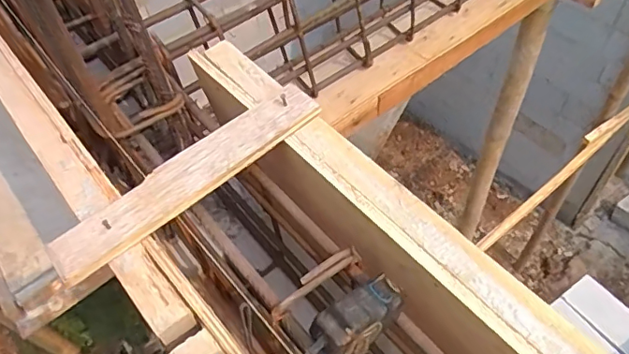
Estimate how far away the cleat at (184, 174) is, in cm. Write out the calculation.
Opposite edges: (56, 270), (305, 95)
Actual size ~ 30.3 cm
Size in pixels = sqrt((305 - 56)**2 + (270 - 95)**2) = 304 px
Focal length ~ 520 px
Distance = focal length * actual size / size in pixels = 520 * 30.3 / 304 = 51.8 cm
